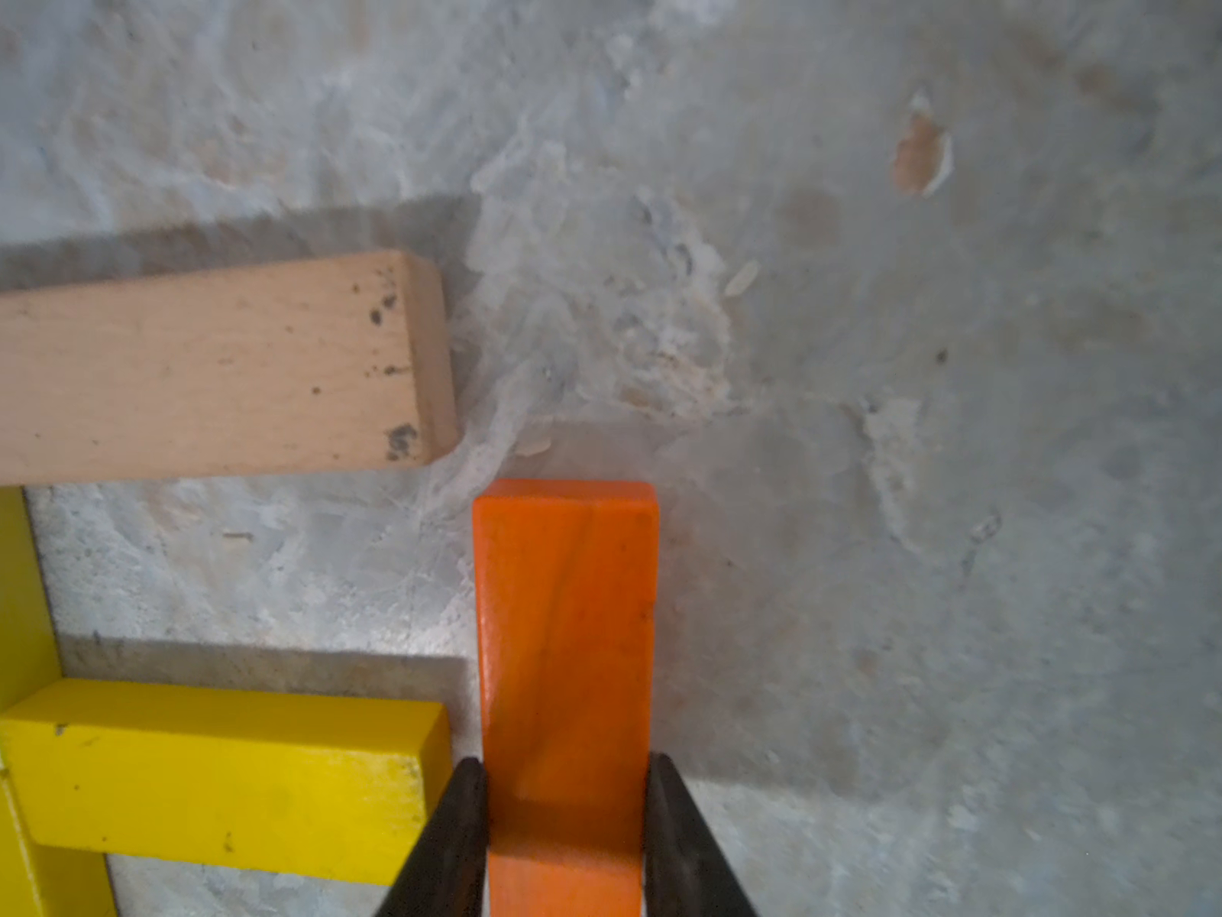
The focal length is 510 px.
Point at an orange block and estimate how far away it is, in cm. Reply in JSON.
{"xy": [565, 539], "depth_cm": 7.6}
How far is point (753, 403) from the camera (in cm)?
8.7
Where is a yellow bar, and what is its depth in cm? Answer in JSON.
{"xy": [0, 876], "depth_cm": 11.6}
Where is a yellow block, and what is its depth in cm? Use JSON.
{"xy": [300, 785], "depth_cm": 9.8}
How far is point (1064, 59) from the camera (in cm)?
7.0
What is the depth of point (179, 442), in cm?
8.4
